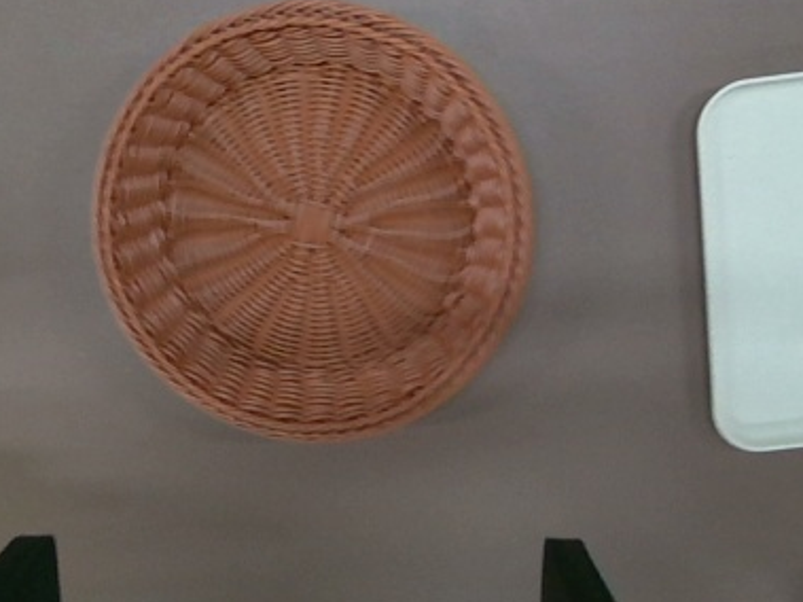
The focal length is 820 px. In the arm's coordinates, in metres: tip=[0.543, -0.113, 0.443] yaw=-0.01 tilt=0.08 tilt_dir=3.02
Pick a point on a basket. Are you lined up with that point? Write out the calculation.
Basket: pixel (312, 210)
Where the gripper would land: (398, 265)
Offset right in the image ~ -0.061 m
Offset up in the image ~ 0.039 m
Image right, in the arm's axes = (cos(yaw), sin(yaw)) = (cos(-0.01), sin(-0.01)) = (1.000, -0.010)
Image up, in the arm's axes = (-sin(yaw), cos(yaw)) = (0.010, 1.000)
Move = offset right * image right + offset up * image up = -0.061 * (1.000, -0.010) + 0.039 * (0.010, 1.000) = (-0.061, 0.040) m
Goal = tip + move = (0.543, -0.113) + (-0.061, 0.040) = (0.482, -0.073) m
Distance to move = sqrt((-0.061)**2 + 0.040**2) = 0.073 m
Lined up (within 0.02 m)? 0.073 >= 0.02, so no
